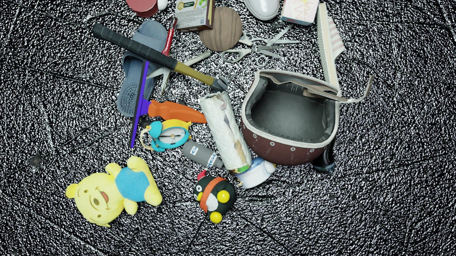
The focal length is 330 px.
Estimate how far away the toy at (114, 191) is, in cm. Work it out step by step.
Edge pixels: (78, 209), (152, 175)
True size parallel to the image plane ≈ 20.9 cm
Size in the image = √((152 - 78)² + (209 - 175)²) = 81 px
Distance = focal length × true size / size in the image = 330 × 20.9 / 81 = 85.1 cm
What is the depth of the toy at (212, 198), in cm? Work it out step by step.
Edge pixels: (197, 176), (233, 203)
True size parallel to the image plane ≈ 11.4 cm
Size in the image = √((233 - 197)² + (203 - 176)²) = 45 px
Distance = focal length × true size / size in the image = 330 × 11.4 / 45 = 83.6 cm
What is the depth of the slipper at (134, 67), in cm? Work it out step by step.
Edge pixels: (154, 20), (125, 116)
True size parallel to the image plane ≈ 25.8 cm
Size in the image = √((154 - 125)² + (116 - 20)²) = 100 px
Distance = focal length × true size / size in the image = 330 × 25.8 / 100 = 85.1 cm
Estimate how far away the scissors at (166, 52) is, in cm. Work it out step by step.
Edge pixels: (204, 52), (163, 94)
True size parallel to the image plane ≈ 15.1 cm
Size in the image = √((204 - 163)² + (94 - 52)²) = 59 px
Distance = focal length × true size / size in the image = 330 × 15.1 / 59 = 84.5 cm
